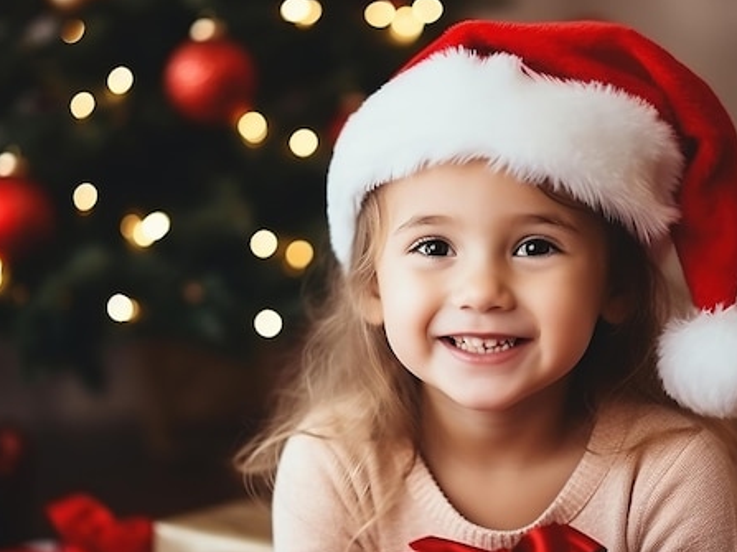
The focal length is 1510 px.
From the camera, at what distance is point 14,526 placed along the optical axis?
225 cm

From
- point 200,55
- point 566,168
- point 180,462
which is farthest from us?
point 180,462

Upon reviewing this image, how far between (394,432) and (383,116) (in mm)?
312

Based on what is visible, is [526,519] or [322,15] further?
[322,15]

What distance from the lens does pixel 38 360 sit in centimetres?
231

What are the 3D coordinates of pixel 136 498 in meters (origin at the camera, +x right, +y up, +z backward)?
(-0.38, -0.36, -2.47)

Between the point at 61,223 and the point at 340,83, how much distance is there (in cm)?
48

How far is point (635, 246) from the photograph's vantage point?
1387 mm

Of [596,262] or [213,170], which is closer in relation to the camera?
[596,262]

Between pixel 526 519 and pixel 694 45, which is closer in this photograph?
pixel 526 519

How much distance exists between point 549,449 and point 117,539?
2.18ft

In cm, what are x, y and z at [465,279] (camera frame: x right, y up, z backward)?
(8, 0, -127)

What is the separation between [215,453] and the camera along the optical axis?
9.10 feet

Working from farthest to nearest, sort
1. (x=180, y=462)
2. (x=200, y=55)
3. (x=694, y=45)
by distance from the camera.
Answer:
(x=694, y=45), (x=180, y=462), (x=200, y=55)

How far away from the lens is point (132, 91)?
2.31 metres

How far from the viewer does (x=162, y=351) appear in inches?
109

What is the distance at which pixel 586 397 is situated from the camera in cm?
146

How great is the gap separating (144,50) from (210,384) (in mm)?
735

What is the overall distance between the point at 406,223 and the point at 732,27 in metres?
2.10

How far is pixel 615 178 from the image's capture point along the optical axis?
4.14ft

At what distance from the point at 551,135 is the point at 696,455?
320 mm

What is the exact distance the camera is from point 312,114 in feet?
7.67

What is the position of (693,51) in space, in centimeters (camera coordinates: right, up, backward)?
(71, 49, -327)
